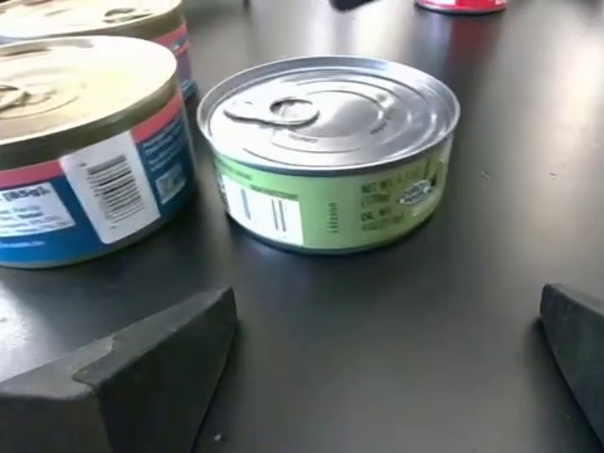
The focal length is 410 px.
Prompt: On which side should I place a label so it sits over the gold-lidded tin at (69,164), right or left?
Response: left

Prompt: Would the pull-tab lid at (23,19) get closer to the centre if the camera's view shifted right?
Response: no

